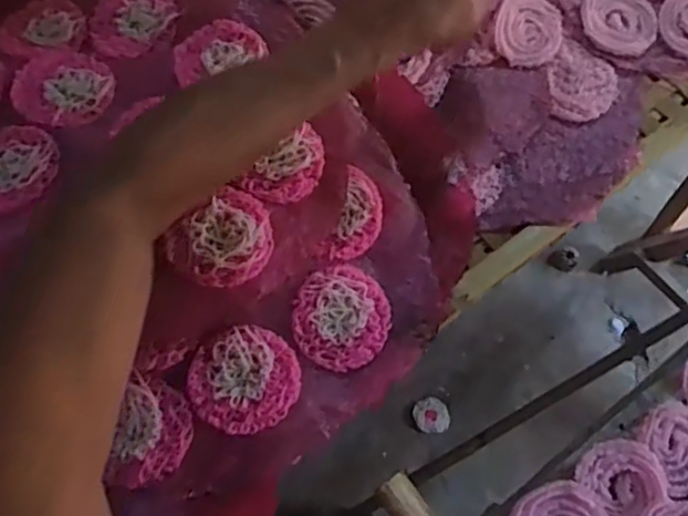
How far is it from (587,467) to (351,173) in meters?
0.306

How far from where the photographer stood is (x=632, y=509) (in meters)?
0.539

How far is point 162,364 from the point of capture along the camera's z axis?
0.494m

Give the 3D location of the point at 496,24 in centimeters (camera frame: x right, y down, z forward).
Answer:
(13.8, -21.2, 61.0)

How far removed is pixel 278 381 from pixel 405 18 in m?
0.274

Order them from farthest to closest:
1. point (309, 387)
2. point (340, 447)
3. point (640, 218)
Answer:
point (640, 218)
point (340, 447)
point (309, 387)

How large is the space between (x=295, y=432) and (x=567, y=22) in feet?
1.458

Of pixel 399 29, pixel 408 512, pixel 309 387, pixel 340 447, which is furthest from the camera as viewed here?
pixel 340 447

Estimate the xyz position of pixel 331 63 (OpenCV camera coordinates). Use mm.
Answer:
(-9, -131, 454)

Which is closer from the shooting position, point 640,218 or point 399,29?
point 399,29

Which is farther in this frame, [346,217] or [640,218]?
[640,218]

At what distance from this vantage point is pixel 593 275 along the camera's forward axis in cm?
157.4

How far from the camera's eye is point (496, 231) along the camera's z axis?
1.867ft

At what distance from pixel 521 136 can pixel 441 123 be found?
0.071 meters

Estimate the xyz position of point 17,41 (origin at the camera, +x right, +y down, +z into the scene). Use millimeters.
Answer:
(-279, -184, 572)

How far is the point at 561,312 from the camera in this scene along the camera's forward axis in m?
1.538

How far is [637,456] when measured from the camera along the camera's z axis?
54.7 centimetres

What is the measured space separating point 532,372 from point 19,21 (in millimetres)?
1248

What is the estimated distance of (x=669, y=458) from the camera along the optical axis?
0.551 m

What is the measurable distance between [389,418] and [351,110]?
0.997m

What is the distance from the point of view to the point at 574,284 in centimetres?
154.1

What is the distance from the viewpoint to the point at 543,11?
62.4cm

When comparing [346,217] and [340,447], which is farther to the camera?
[340,447]
